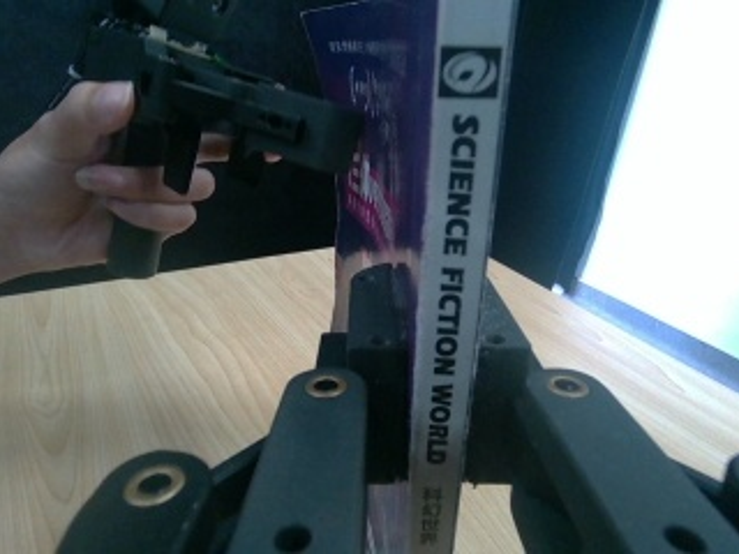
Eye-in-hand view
the surface at (652, 289) vs the book at (463, 208) farther: surface at (652, 289)
the surface at (40, 160) camera depth (centimeters): 21.4
deeper object, the surface at (435, 481) vs the surface at (703, 462): surface at (703, 462)
depth of the surface at (495, 333) (centimeters): 7.6
point-to-point distance the surface at (652, 289)–the book at (463, 208) (centimeters): 194.9
dist the surface at (703, 301) to the surface at (495, 333) (centimeters): 186.6
